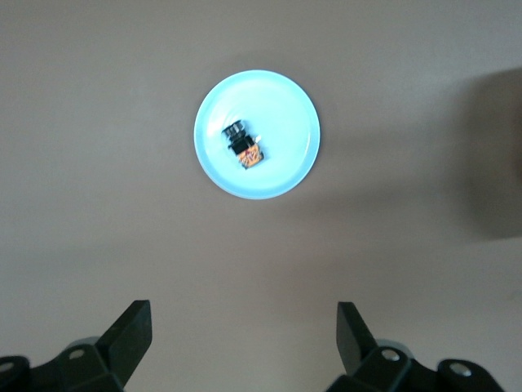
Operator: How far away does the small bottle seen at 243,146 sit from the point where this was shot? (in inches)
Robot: 17.9
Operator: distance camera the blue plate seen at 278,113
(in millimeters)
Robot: 469
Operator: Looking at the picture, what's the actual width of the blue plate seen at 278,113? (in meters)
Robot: 0.184
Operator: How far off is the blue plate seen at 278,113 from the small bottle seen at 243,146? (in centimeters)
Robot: 7.4
